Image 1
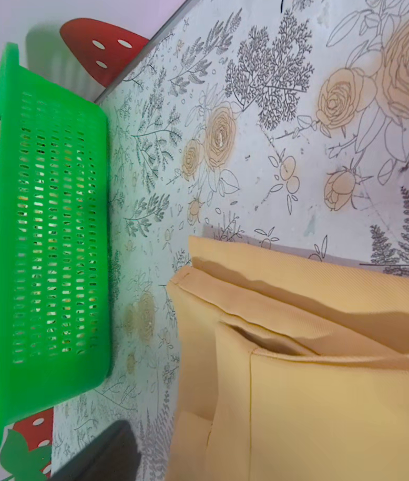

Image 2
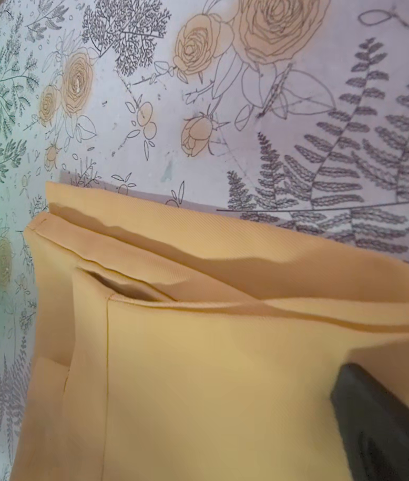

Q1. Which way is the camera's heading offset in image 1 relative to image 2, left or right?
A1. Left.

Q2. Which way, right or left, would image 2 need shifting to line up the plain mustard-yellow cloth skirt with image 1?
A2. Right.

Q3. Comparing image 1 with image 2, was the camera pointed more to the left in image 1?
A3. Yes.

